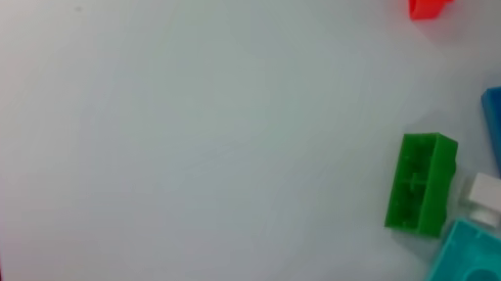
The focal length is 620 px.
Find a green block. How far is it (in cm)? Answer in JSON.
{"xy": [426, 158], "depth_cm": 20.1}
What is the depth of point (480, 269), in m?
0.190
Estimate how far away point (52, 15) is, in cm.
23.2
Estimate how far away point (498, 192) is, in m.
0.190
